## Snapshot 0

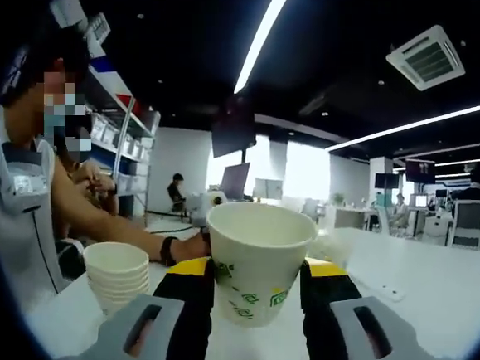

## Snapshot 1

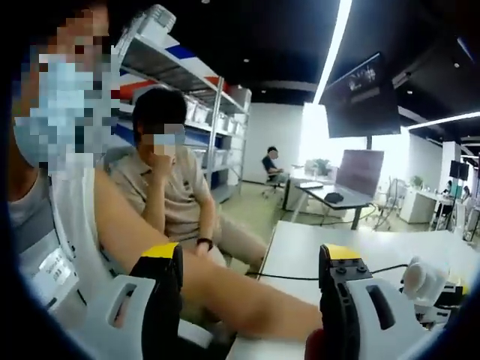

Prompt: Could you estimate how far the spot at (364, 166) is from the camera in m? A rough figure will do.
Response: 0.6

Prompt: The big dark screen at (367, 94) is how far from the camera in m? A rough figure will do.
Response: 0.5

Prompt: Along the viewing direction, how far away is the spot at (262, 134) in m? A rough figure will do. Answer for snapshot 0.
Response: 5.1

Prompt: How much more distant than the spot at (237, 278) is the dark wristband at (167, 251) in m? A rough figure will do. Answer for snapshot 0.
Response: 0.3

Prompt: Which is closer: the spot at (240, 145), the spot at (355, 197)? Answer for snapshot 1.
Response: spot at (355, 197)

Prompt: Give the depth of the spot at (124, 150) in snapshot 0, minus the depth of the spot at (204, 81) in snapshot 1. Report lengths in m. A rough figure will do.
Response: 0.5

